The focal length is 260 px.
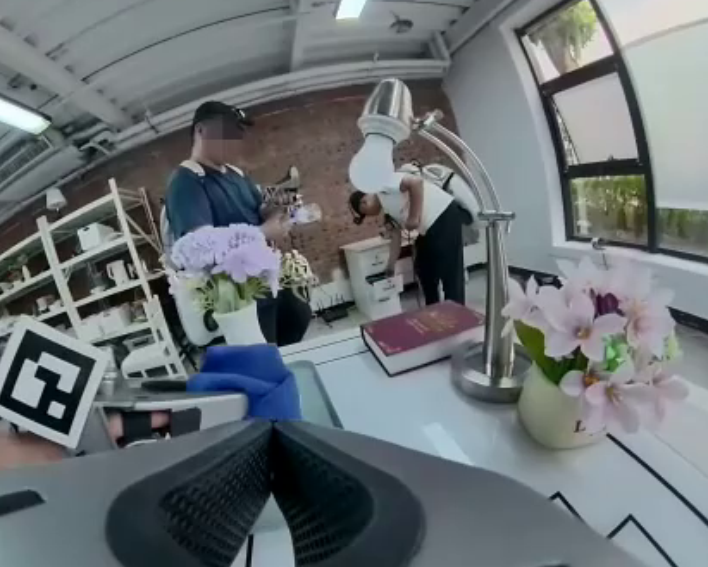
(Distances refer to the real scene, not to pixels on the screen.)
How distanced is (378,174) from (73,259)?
118.88 inches

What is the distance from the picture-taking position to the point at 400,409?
37.8 cm

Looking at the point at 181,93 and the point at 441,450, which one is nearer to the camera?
the point at 441,450

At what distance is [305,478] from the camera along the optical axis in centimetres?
7.8

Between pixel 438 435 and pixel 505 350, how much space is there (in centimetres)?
16.7

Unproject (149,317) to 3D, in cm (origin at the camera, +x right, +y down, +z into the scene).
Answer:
(-169.6, 28.0, 172.9)

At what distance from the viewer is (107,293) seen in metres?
1.862

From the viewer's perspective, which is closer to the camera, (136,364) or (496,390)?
(496,390)

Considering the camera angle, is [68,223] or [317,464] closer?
[317,464]

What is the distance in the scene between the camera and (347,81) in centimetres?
255.6

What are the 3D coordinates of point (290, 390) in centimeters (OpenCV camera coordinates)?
(-5.9, 10.6, 24.0)

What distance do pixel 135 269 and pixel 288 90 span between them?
2532mm

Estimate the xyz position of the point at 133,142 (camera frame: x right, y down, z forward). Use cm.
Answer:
(-220.1, -158.0, 193.5)

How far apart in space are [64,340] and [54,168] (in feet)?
11.870

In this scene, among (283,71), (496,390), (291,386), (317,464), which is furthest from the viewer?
(283,71)

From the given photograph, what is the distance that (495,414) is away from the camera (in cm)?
33.3

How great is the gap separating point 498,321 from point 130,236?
2681 millimetres

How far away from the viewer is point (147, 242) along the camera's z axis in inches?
88.74

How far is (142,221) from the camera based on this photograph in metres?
2.228

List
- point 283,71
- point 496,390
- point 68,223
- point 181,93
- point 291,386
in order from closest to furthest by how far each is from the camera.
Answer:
point 291,386
point 496,390
point 68,223
point 181,93
point 283,71

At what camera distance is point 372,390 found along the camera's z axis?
0.432m

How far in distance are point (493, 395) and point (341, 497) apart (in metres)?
0.368

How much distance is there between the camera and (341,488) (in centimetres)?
6.6
